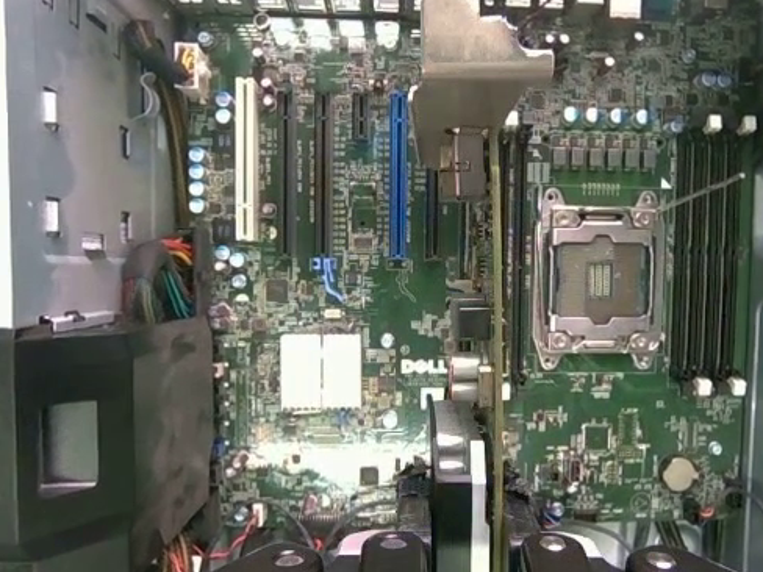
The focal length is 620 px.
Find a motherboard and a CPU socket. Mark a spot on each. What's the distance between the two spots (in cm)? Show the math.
Motherboard: pixel (344, 260), depth ≈ 34.4 cm
CPU socket: pixel (598, 253), depth ≈ 35.0 cm
Offset in the image plane ≈ 14.3 cm
Depth offset = 35.0 − 34.4 = 0.6 cm
Straight-line distance = √(offset in the image plane² + depth offset²) = √(14.3² + 0.6²) = 14.3 cm
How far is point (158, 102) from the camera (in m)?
0.297
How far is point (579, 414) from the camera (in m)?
0.358
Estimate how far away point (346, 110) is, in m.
0.339
